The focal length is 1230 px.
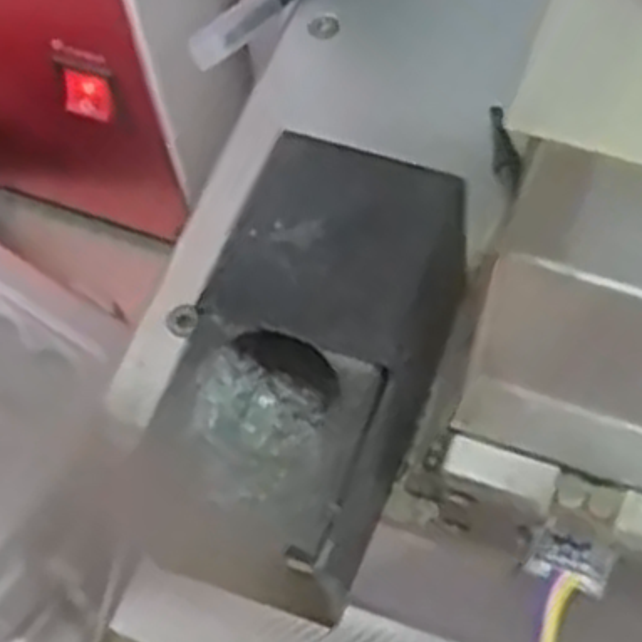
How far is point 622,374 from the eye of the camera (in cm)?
41.1

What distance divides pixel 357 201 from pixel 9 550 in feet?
0.659

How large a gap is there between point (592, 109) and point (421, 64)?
0.477 ft

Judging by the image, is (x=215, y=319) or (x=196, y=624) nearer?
(x=215, y=319)

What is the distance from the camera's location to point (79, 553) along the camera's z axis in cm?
49.1

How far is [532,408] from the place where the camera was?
30.3cm

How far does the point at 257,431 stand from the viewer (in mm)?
356

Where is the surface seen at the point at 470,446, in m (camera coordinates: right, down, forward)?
(0.036, 0.030, 0.294)

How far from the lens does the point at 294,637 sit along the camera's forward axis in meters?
0.451

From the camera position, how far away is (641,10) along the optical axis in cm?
31.7

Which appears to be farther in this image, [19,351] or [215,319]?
[19,351]

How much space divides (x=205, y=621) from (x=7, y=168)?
0.271m

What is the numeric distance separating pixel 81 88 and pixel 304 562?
263mm

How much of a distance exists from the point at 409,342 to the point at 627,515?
0.229 ft

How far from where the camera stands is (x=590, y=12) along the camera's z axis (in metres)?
0.316

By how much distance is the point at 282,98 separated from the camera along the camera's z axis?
0.432 m

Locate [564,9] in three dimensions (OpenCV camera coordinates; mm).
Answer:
(65, -83, 320)

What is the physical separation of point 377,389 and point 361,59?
17.7 centimetres

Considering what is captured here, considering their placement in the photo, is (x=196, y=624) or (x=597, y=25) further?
(x=196, y=624)

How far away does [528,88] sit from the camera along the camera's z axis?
1.011 ft

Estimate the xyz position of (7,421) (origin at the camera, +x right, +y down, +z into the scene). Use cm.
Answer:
(-11.9, 3.8, 47.3)
